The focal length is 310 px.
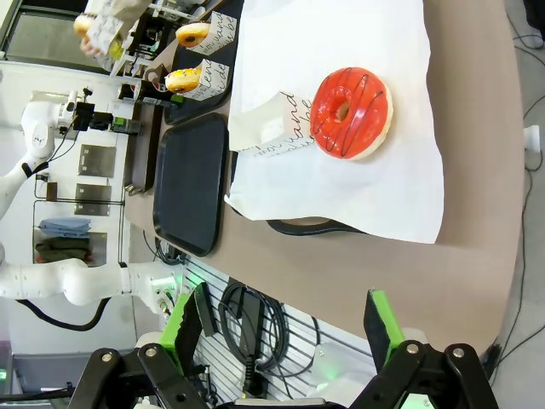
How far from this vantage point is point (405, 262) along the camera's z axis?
0.271 metres

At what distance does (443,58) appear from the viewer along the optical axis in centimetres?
23.8

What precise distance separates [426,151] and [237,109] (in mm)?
271

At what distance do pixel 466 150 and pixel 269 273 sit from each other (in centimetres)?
29.2

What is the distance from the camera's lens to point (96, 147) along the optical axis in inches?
139.81

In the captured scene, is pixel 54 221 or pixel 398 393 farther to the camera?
pixel 54 221

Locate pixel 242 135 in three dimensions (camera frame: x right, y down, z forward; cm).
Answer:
(-4.0, -9.8, 39.6)

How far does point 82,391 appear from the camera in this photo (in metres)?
0.069

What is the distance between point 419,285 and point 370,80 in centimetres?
19.4

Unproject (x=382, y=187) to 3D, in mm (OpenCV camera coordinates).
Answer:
(102, -22, 274)

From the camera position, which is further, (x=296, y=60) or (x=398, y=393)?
(x=296, y=60)

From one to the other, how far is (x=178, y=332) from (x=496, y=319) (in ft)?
0.798

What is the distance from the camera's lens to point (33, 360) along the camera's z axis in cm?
302.7

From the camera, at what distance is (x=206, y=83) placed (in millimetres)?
498

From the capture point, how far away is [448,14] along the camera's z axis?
22.7cm

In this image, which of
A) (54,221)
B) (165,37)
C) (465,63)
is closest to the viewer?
(465,63)

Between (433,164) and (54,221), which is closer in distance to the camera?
(433,164)

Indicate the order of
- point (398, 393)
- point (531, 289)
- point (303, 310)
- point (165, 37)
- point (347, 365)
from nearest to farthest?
point (398, 393)
point (303, 310)
point (347, 365)
point (531, 289)
point (165, 37)

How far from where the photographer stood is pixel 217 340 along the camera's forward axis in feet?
2.651

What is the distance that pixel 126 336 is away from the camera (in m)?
3.861

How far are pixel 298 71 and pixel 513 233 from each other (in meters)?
0.289

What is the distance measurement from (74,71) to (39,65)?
1.758 feet

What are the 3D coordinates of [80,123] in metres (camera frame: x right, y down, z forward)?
(-0.591, -0.268, 0.792)
